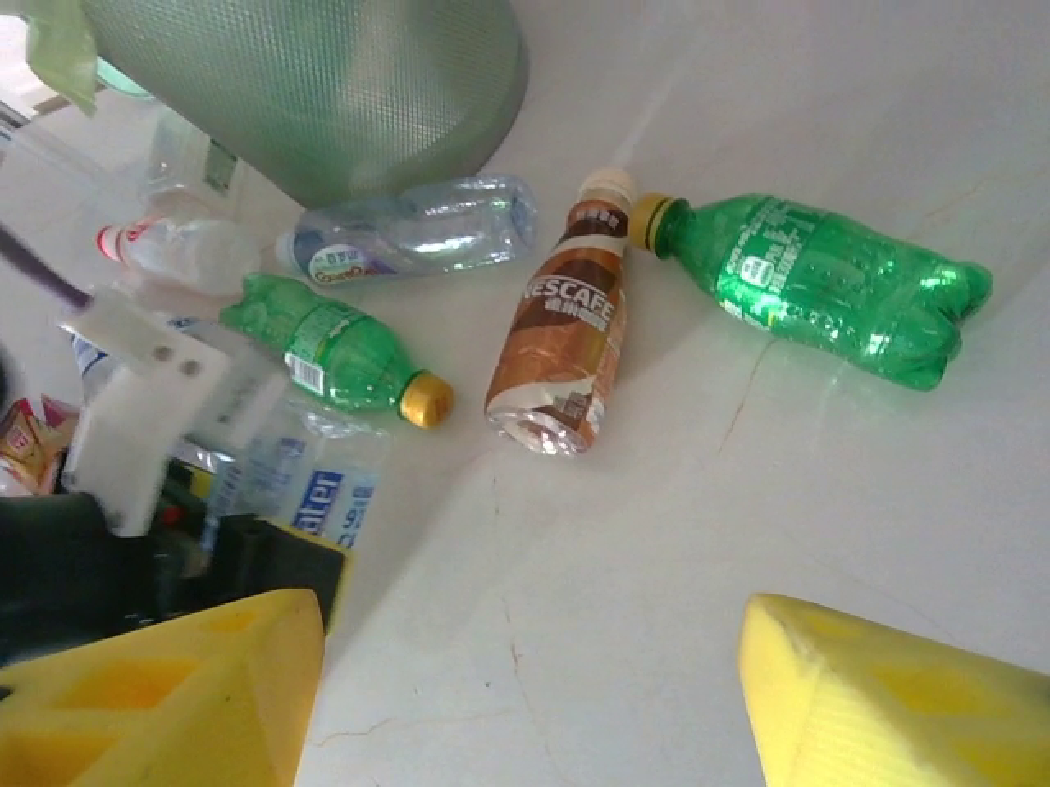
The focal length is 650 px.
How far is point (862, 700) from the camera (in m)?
0.063
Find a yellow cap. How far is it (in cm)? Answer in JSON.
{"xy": [429, 400], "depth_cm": 36.2}
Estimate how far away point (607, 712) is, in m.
0.298
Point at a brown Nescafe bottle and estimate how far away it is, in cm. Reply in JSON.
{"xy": [555, 369], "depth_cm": 30.2}
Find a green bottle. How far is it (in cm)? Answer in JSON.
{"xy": [840, 287], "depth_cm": 26.6}
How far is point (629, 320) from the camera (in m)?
0.361
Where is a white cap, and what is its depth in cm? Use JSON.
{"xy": [611, 179], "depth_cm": 36.1}
